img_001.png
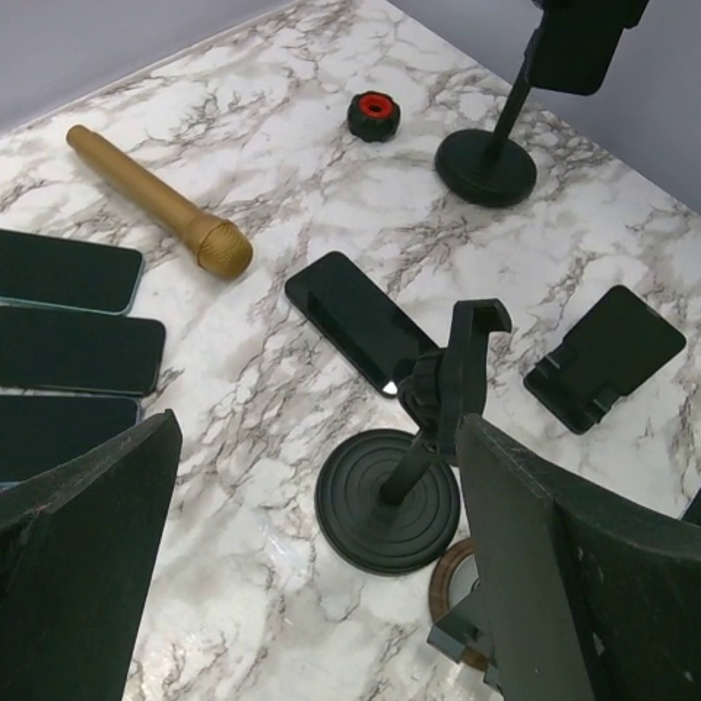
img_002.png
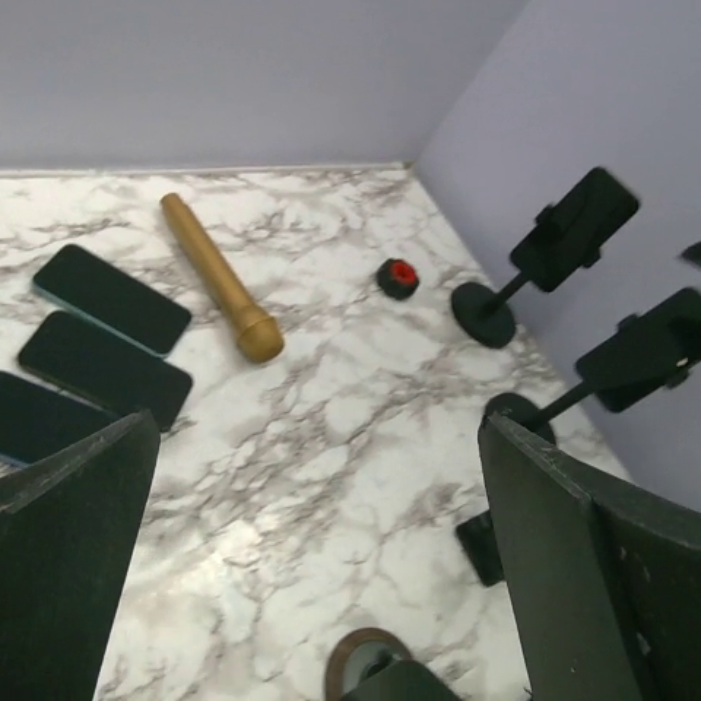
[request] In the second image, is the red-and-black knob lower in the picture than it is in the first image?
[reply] yes
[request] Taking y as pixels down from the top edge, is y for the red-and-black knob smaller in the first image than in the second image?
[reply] yes
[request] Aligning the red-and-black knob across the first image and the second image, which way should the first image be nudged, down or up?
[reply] down
